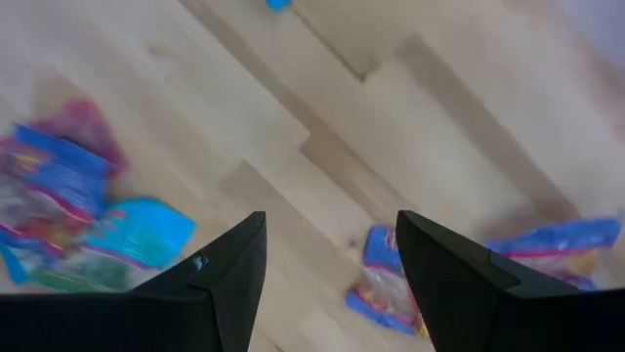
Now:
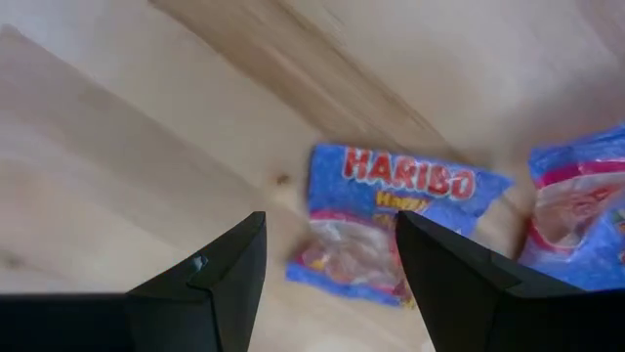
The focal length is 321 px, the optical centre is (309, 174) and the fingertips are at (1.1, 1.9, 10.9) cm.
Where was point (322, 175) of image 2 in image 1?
[374, 243]
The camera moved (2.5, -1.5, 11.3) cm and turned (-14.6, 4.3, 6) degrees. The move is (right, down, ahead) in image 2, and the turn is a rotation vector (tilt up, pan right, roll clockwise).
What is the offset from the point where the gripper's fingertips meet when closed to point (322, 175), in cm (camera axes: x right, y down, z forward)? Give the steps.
Match in image 1: (374, 243)
Lens distortion: small
With the camera's turn undone = (374, 243) rotated by (14.6, -4.3, -6) degrees = (351, 154)
Disparity in x = 351 - 322 = 29 px
Pixels from centre = 351 - 309 = 42 px
Depth = (focal length * move right - pixels from centre * move ahead) / disparity = (321 * 2.5 - 42 * 11.3) / 29 = (802.5 - 474.6) / 29 = 327.9 / 29 = 11.3 cm
Right of the camera = (x - centre x) * depth / focal length = (322 - 309) * 11.3 / 321 = 0.5 cm
Down from the camera = (y - centre y) * depth / focal length = (175 - 174) * 11.3 / 321 = 0.0 cm
Offset = (right, down, depth) - fingertips = (0.5, 0.0, 11.3) - (1.1, 1.9, 10.9) = (-0.6, -1.9, 0.4) cm
Between the fingers? maybe
